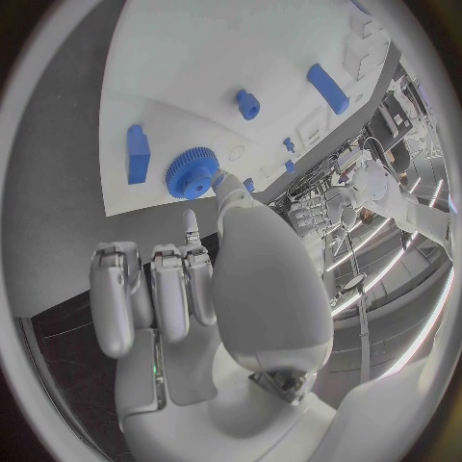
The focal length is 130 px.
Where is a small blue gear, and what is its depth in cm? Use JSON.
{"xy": [190, 175], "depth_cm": 11.7}
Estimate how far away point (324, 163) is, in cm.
50.4
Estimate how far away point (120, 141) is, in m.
0.06
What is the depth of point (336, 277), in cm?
343.4
